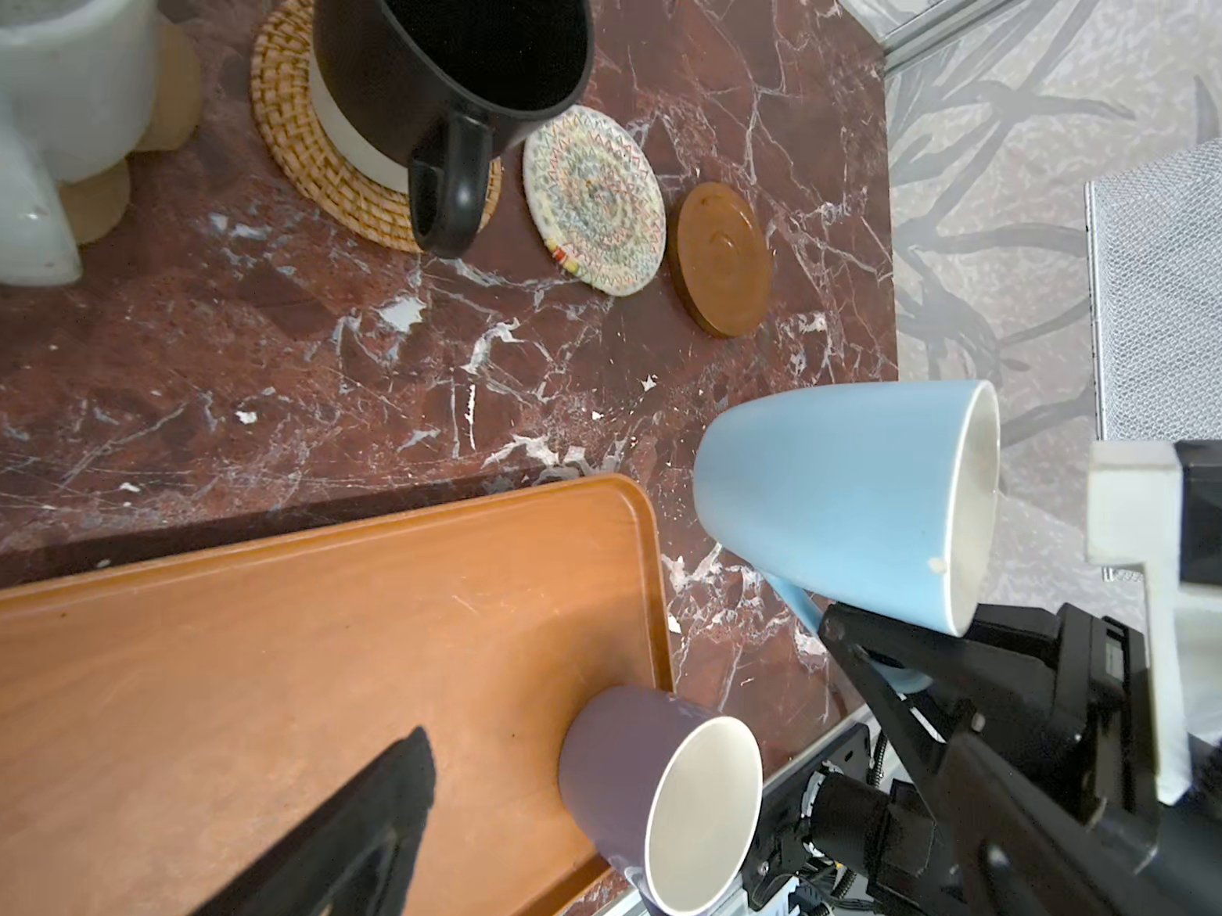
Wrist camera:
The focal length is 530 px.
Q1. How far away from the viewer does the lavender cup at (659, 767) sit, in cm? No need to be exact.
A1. 25 centimeters from the camera.

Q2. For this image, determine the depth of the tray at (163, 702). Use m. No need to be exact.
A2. Around 0.19 meters.

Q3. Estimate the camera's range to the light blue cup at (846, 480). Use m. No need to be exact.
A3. 0.17 meters.

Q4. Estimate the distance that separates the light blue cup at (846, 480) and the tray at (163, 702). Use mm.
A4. They're about 258 millimeters apart.

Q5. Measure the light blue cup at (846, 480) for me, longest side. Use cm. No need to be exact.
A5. 12 centimeters.

